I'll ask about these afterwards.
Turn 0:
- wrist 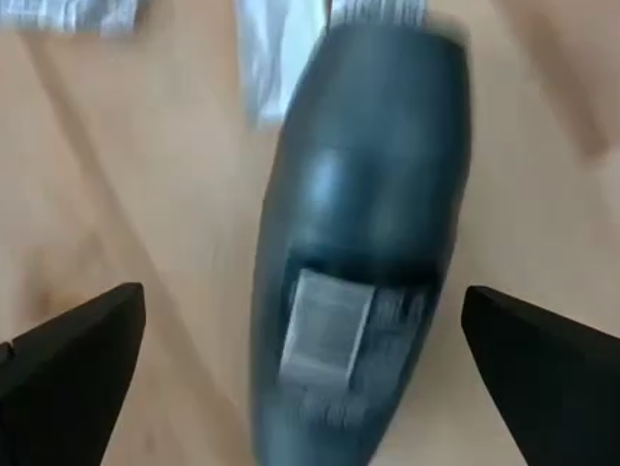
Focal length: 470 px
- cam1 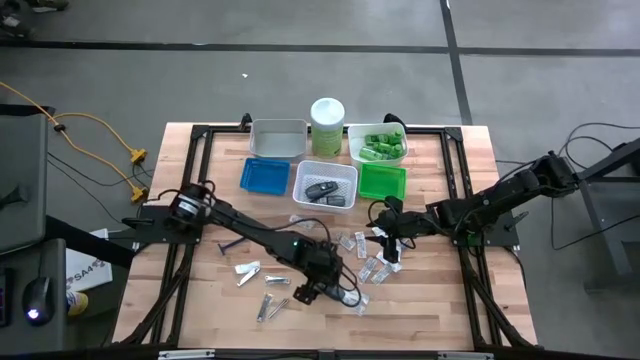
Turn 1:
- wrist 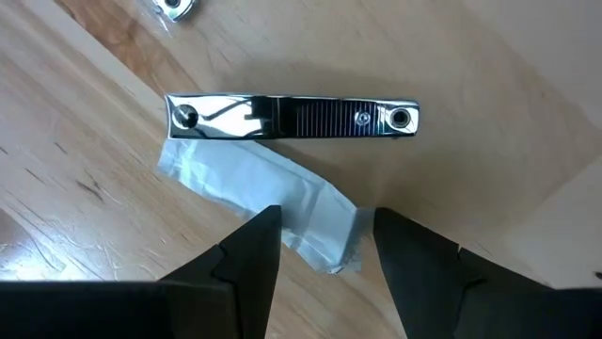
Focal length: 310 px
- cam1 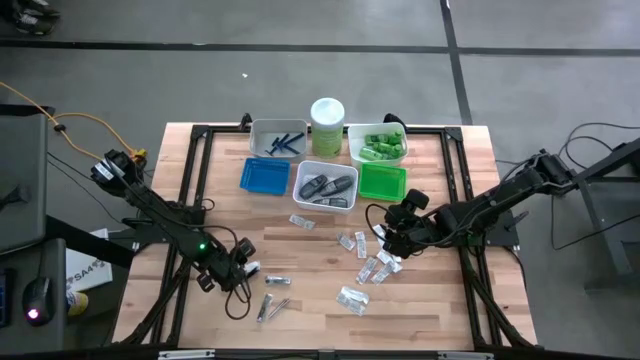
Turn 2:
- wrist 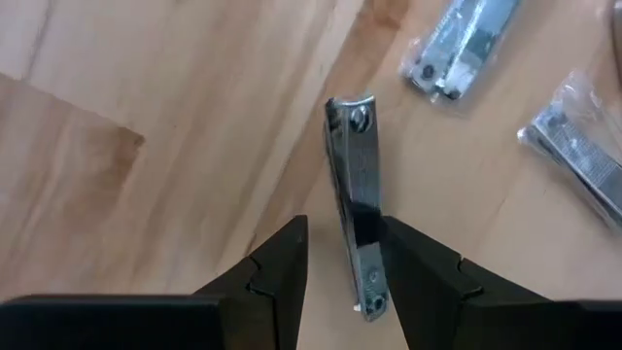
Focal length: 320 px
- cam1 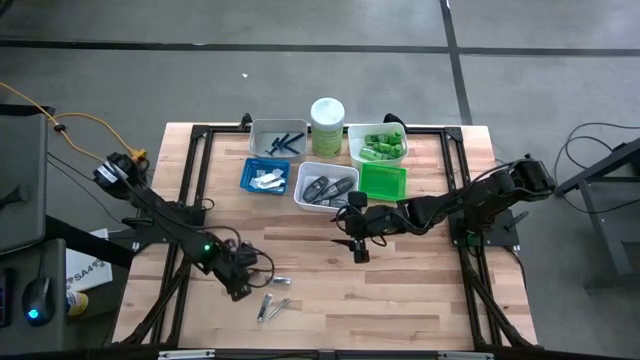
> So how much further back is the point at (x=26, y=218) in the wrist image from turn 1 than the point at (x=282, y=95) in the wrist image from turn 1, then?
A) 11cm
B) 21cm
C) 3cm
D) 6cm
C) 3cm
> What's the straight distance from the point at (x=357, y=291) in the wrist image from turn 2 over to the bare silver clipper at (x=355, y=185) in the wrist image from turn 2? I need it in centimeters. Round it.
4cm
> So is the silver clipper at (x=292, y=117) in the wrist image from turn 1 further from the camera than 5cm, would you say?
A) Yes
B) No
A) Yes
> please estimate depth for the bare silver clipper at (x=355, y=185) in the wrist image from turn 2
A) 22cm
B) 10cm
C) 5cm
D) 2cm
B) 10cm
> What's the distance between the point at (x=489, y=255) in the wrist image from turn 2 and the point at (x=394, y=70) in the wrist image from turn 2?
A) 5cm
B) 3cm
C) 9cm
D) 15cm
C) 9cm
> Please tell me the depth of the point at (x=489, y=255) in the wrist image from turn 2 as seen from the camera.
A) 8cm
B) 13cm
B) 13cm
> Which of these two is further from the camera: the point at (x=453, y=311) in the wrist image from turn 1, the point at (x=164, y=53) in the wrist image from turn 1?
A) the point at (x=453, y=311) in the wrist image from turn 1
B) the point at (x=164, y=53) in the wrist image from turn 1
B) the point at (x=164, y=53) in the wrist image from turn 1
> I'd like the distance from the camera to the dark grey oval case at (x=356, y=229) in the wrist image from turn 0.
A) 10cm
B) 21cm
A) 10cm
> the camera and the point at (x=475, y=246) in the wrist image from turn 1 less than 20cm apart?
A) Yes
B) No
A) Yes
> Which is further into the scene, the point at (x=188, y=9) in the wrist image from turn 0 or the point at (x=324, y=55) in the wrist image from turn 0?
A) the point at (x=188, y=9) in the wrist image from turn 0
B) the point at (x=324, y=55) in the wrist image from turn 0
A) the point at (x=188, y=9) in the wrist image from turn 0
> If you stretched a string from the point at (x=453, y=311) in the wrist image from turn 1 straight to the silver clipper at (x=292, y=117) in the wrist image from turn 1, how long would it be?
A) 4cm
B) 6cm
B) 6cm
